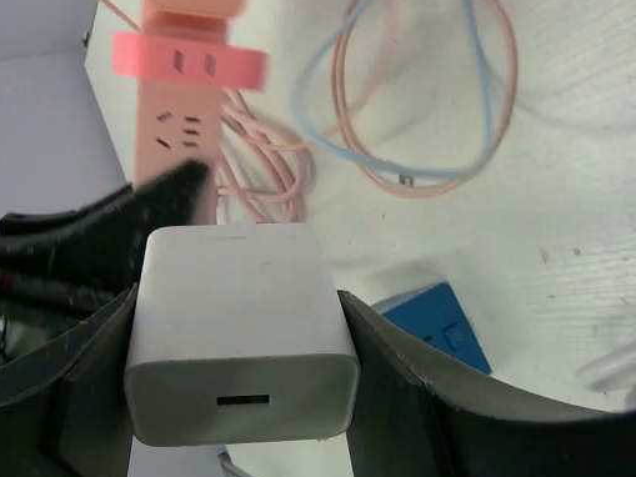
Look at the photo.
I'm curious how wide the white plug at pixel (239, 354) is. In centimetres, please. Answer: Roughly 5.0 cm.
